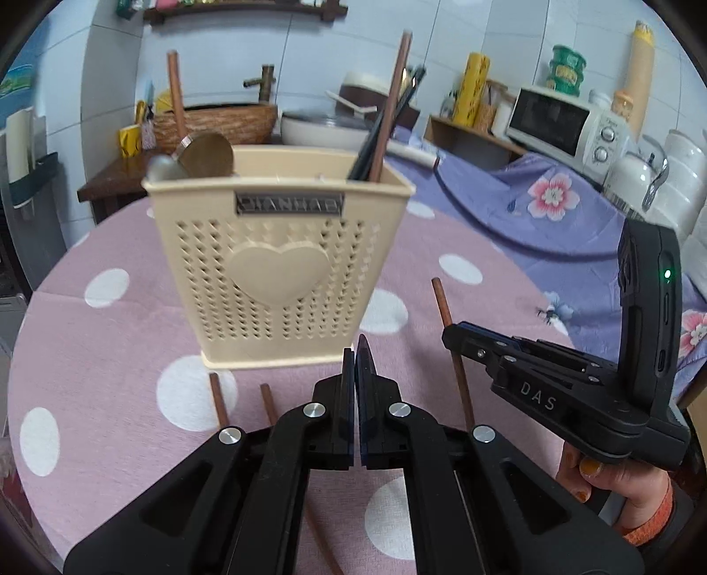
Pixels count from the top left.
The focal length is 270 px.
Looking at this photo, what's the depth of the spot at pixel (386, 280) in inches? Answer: 13.0 in
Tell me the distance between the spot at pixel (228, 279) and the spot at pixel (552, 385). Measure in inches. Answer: 6.7 in
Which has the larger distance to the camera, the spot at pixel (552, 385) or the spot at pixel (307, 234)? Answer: the spot at pixel (307, 234)
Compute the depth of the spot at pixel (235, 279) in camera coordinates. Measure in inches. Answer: 5.7 in
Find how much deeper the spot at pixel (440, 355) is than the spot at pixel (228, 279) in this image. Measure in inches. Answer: 4.4 in
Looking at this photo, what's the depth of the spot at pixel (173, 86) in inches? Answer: 4.4 in
